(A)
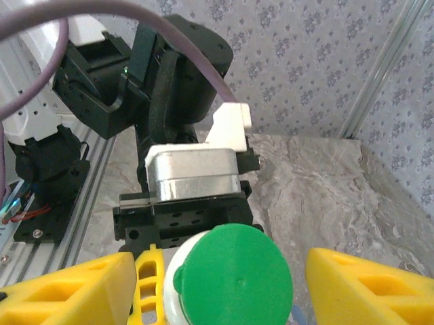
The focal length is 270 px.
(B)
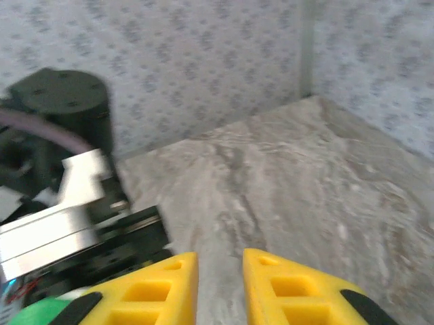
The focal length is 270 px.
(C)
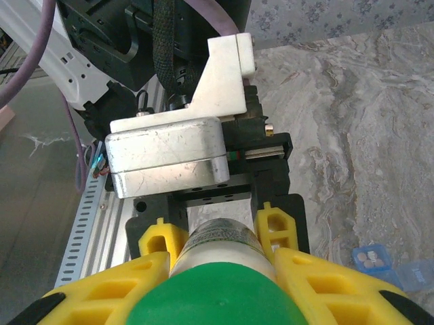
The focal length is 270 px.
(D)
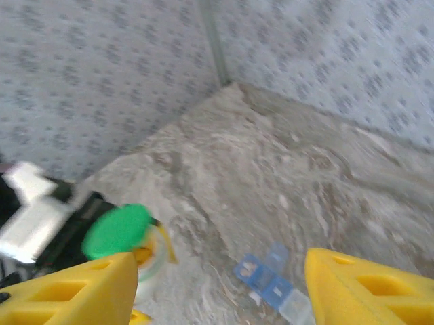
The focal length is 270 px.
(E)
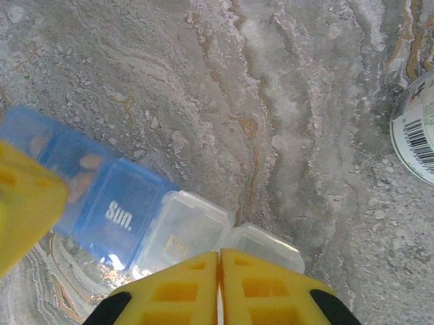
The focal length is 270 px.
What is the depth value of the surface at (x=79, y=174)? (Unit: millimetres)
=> 112
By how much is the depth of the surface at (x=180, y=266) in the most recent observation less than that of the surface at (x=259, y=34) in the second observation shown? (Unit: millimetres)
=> 650
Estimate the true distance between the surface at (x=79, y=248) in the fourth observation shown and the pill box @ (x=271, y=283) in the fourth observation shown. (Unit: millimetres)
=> 274
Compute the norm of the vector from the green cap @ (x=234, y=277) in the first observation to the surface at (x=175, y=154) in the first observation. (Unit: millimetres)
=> 61
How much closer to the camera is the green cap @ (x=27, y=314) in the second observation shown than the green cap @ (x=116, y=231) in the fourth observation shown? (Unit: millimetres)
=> 48
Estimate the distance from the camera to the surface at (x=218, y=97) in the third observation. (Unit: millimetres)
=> 95
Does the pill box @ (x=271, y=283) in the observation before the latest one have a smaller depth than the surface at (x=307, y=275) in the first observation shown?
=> No
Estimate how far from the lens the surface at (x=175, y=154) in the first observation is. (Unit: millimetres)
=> 125
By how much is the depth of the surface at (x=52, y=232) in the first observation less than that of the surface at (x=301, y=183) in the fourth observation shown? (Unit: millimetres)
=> 93
